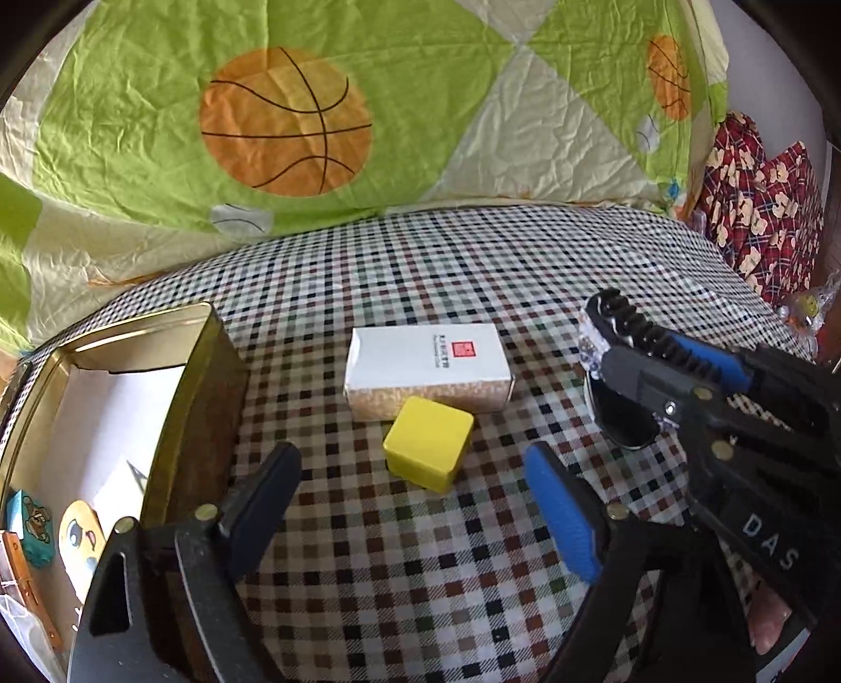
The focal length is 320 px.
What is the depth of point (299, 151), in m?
0.229
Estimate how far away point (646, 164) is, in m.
0.318
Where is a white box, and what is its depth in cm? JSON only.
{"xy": [429, 368], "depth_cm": 14.5}
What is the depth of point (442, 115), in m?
0.241
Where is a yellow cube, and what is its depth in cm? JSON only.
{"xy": [429, 449], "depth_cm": 11.8}
